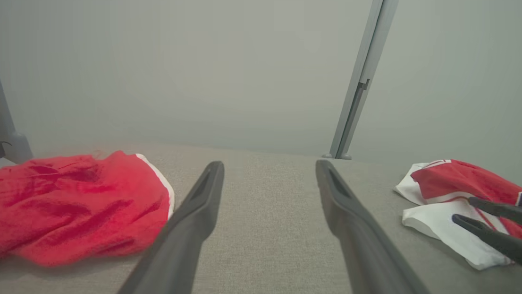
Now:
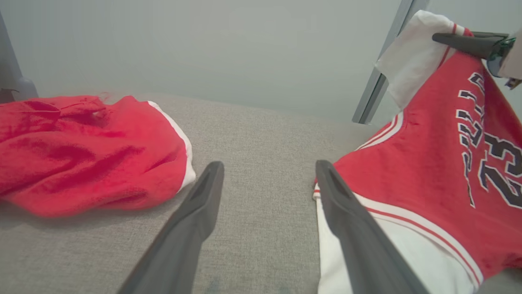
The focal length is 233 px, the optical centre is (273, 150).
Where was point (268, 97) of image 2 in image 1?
[250, 137]
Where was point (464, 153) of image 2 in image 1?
moved
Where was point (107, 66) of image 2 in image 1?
[97, 118]
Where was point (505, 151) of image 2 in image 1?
moved
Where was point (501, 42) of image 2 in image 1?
moved
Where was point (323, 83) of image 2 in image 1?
[299, 122]
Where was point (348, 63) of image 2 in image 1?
[319, 103]
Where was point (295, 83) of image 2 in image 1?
[274, 124]
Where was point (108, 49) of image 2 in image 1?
[99, 103]
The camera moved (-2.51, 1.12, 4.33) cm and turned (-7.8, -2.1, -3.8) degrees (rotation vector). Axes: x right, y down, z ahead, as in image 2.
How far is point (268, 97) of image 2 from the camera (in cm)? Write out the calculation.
In image 1: (250, 137)
Lens distortion: small
With the camera's turn undone = (250, 137) rotated by (7.8, 2.1, 3.8) degrees = (260, 104)
Shift in x = 260 − 268 = -8 px, too small to triangulate
Depth ≈ 67.5 cm
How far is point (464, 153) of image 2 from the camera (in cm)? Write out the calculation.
In image 1: it moved, so can't triangulate
Depth ≈ 22.3 cm
